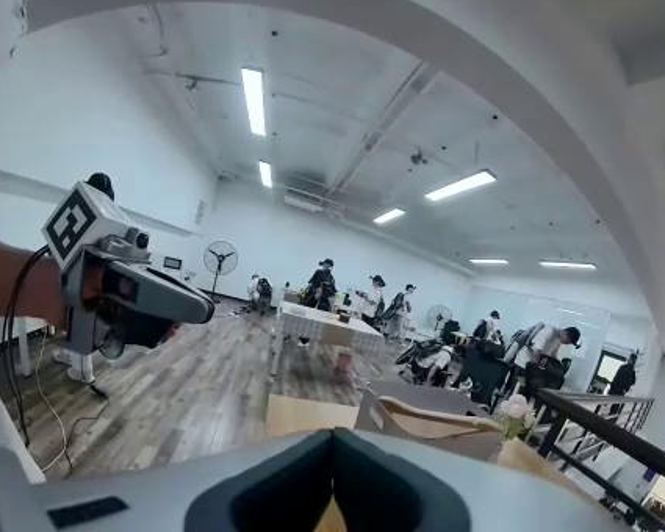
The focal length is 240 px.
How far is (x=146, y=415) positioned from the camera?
1177 mm

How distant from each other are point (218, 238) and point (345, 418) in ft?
18.335

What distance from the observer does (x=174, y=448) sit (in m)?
1.005

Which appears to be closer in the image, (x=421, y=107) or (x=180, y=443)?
(x=180, y=443)

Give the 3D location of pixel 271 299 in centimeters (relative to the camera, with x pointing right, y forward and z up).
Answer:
(-145.7, 548.6, -77.3)

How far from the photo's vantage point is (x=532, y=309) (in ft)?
14.462

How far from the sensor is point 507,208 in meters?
4.037

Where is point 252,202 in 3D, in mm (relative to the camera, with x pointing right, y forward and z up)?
(-1895, 5595, 1560)

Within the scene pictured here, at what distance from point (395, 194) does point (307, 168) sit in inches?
76.52

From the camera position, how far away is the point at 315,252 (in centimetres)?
573.2

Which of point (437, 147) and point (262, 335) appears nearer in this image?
point (437, 147)

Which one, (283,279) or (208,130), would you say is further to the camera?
(283,279)

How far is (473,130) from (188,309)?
3612mm

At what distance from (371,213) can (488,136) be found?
10.914 ft

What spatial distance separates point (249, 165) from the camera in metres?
4.984

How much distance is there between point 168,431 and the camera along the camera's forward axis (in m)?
1.123

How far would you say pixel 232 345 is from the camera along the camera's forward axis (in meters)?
2.964
